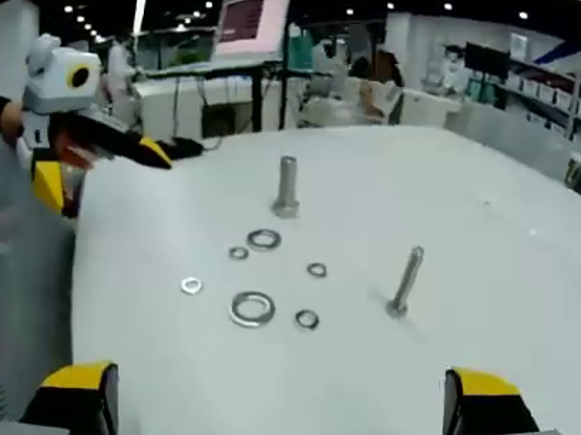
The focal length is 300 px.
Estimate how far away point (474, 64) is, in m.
2.598
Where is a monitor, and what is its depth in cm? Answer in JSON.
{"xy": [252, 17], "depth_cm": 72.3}
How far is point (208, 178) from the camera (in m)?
0.434
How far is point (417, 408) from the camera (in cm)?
15.5
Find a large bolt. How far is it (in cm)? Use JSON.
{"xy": [284, 206], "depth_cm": 34.1}
